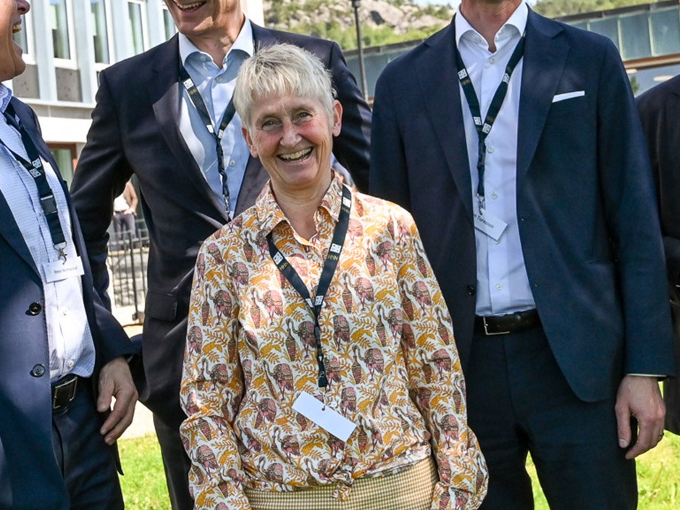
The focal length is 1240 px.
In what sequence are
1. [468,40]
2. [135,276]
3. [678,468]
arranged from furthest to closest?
[135,276]
[678,468]
[468,40]

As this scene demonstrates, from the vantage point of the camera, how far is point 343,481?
9.95 ft

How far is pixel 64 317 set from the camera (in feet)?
11.0

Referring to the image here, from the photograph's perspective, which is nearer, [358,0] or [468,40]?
[468,40]

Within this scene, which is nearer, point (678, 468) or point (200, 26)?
point (200, 26)

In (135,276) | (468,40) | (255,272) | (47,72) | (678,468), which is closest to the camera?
(255,272)

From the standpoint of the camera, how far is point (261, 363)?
120 inches

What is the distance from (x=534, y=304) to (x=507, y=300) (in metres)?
0.08

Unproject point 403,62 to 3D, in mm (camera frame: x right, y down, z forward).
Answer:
(194, -581, 3730)

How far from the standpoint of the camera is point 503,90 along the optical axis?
11.6 ft

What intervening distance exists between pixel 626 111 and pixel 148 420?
846 centimetres

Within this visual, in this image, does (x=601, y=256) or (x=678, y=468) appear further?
(x=678, y=468)

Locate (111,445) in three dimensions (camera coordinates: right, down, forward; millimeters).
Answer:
(-612, 515, 3465)

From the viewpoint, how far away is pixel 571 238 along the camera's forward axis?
3423 mm

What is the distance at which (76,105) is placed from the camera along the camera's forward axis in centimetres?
3261

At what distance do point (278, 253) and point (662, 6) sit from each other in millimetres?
27844

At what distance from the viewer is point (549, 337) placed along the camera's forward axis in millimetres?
3346

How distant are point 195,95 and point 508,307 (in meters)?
1.24

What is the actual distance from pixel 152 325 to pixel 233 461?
103 centimetres

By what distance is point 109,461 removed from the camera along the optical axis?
3.45m

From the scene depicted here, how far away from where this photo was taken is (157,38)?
35243mm

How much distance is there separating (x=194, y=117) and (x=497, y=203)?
105 cm

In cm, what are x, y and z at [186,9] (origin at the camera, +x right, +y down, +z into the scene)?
(-47, -77, 391)
